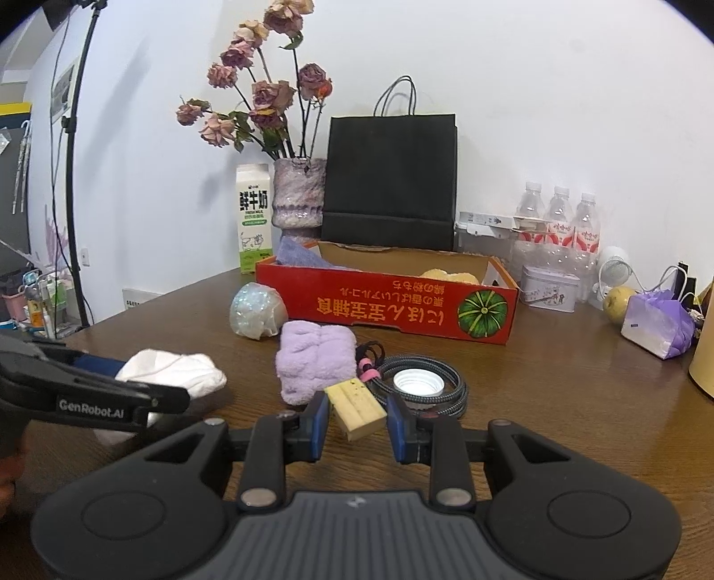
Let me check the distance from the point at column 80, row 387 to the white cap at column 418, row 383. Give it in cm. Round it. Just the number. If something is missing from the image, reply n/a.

23

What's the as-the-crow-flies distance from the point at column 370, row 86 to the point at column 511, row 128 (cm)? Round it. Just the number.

32

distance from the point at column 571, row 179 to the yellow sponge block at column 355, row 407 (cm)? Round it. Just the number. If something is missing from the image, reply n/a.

67

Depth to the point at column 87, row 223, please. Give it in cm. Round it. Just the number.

109

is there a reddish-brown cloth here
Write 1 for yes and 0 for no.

0

